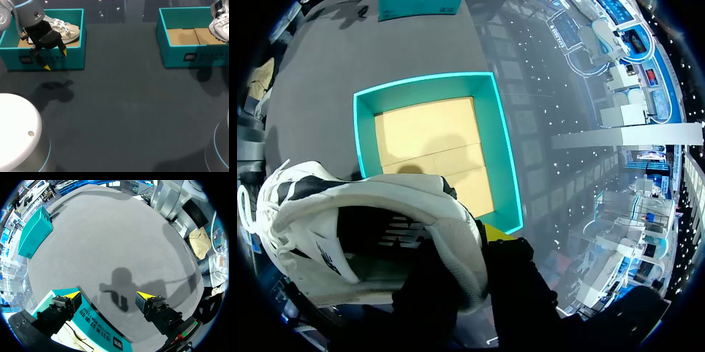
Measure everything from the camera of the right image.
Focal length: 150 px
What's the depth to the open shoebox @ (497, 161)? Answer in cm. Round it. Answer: Roughly 38cm from the viewpoint.
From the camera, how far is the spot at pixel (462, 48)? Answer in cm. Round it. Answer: Maybe 41cm.
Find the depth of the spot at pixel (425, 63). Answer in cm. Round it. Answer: Looks like 38cm.
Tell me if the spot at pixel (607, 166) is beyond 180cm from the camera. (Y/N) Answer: N
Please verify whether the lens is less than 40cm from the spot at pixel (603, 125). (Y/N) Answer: N
